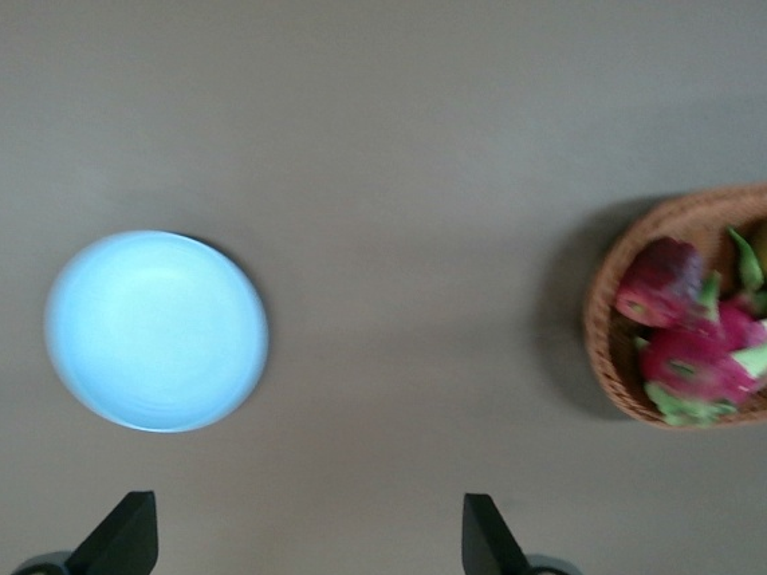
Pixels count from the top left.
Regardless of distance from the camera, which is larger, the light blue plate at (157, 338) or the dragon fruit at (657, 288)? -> the light blue plate
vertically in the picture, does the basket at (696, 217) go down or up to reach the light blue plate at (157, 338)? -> down
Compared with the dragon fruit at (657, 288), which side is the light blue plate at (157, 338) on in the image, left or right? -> left
